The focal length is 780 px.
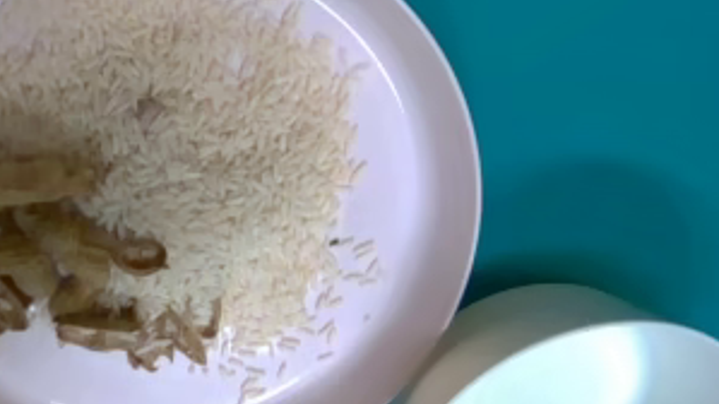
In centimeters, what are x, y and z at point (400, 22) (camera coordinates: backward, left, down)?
(-21.4, -1.0, -4.7)

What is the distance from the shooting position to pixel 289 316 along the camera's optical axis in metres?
0.253

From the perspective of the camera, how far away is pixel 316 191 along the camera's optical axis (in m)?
0.237

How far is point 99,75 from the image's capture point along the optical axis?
20.4 centimetres

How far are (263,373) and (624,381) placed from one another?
0.133m

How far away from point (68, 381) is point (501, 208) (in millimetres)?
152

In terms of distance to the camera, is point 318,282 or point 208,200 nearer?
point 208,200

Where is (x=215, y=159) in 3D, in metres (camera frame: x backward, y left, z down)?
(-0.219, 0.041, -0.012)

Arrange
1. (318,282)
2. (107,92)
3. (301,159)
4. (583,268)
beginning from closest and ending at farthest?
(107,92), (301,159), (318,282), (583,268)

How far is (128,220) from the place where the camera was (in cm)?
21.2

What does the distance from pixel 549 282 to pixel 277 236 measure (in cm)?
10.1

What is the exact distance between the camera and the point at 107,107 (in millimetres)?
206

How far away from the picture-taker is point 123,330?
22.3 centimetres

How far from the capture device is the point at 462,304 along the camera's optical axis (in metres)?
0.277

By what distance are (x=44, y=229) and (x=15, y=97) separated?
0.121ft

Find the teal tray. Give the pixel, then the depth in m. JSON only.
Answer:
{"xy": [640, 25], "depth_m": 0.256}

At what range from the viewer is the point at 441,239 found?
0.247 meters

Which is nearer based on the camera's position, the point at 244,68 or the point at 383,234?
the point at 244,68
